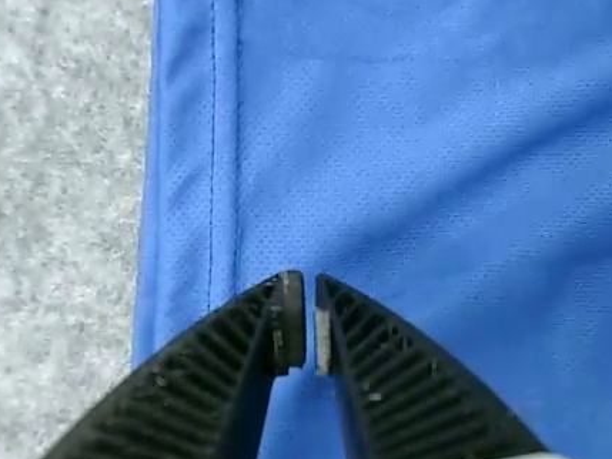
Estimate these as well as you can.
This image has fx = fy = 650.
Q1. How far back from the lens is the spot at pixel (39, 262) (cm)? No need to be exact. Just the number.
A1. 16

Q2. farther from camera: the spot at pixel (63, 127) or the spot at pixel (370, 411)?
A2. spot at pixel (63, 127)

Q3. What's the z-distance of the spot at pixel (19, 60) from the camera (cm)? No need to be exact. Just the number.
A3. 15

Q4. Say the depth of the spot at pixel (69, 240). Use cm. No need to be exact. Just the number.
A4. 16

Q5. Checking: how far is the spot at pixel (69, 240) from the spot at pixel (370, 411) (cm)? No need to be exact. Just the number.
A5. 9

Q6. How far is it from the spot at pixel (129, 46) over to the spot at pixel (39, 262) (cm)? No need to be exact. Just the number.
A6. 6

